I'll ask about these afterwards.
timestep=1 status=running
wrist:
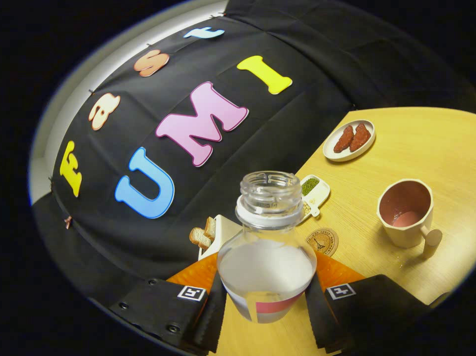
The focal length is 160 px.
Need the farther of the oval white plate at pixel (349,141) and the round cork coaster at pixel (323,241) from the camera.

oval white plate

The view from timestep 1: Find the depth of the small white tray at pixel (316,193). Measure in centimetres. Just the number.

41.6

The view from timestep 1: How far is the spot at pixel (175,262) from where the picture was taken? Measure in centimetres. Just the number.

70.3

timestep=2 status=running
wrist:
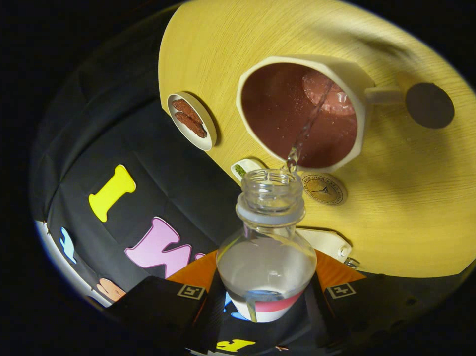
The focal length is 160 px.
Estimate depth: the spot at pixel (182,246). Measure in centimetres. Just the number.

57.9

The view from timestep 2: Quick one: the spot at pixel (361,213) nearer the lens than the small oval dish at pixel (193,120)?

yes

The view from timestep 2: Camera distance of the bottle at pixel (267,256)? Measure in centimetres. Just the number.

8.2

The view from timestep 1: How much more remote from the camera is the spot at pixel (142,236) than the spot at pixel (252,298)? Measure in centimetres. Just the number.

60.1

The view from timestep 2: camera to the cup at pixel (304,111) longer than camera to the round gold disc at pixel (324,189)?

no

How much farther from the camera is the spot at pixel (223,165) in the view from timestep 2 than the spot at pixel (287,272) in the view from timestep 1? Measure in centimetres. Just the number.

48.0

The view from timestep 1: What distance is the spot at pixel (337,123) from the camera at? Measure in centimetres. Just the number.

72.5

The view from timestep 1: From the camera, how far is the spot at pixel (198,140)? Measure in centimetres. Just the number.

66.5

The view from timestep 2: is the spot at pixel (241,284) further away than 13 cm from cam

no

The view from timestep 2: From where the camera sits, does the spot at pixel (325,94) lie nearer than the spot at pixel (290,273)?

no

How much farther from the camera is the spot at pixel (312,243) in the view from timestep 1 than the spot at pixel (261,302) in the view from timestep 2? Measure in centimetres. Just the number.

22.1

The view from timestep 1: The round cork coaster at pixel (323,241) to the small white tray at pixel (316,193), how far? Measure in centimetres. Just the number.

17.7

